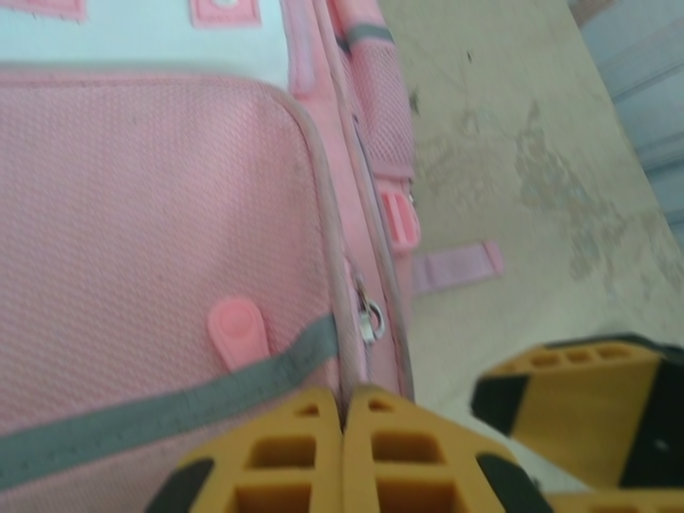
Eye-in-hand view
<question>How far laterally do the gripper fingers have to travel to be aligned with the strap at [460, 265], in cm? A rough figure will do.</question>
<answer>right 8</answer>
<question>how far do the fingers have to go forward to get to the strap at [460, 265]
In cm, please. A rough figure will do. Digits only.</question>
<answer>20</answer>
